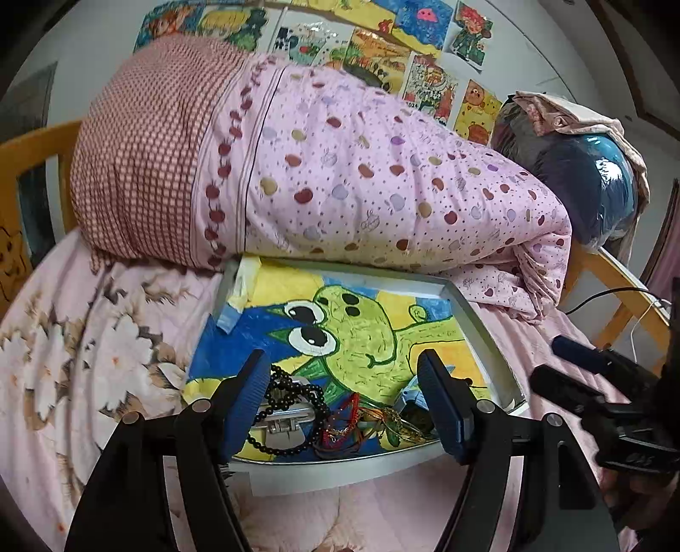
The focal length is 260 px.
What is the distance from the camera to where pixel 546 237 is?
0.374m

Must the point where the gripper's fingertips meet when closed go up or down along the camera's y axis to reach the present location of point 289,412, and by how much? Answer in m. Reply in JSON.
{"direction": "down", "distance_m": 0.060}

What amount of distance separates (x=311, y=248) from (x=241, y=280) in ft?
0.308

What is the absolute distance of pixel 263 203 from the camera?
258 millimetres

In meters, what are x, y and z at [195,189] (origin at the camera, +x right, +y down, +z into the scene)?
(-0.156, -0.103, 0.233)

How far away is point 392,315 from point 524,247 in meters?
0.320

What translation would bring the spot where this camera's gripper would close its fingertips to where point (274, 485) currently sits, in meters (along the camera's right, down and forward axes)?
(-0.052, 0.121, 0.025)

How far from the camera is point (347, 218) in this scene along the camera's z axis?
28.8cm

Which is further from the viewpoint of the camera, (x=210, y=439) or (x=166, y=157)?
(x=166, y=157)

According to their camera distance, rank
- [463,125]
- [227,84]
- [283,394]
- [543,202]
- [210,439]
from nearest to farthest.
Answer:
1. [210,439]
2. [283,394]
3. [227,84]
4. [543,202]
5. [463,125]

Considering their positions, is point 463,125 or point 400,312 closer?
point 400,312

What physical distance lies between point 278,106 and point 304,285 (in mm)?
243

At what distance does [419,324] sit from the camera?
0.361 meters

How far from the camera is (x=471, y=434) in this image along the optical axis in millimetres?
62

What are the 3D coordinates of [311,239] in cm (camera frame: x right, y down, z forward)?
(-3.5, -5.4, 29.7)

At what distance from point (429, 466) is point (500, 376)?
17.1cm

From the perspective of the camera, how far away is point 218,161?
236mm

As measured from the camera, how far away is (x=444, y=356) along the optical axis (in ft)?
1.056

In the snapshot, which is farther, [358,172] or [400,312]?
[400,312]

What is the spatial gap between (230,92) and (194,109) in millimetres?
53

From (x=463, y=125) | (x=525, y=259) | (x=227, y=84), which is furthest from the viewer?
(x=463, y=125)

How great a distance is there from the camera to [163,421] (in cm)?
6.3

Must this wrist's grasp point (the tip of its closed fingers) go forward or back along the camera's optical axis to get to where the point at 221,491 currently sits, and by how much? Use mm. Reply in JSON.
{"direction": "back", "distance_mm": 90}

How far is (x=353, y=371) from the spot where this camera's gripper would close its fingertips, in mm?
151

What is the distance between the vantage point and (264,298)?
31.6cm

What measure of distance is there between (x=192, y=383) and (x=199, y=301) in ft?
0.493

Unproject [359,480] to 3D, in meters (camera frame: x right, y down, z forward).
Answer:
(0.015, 0.164, 0.176)
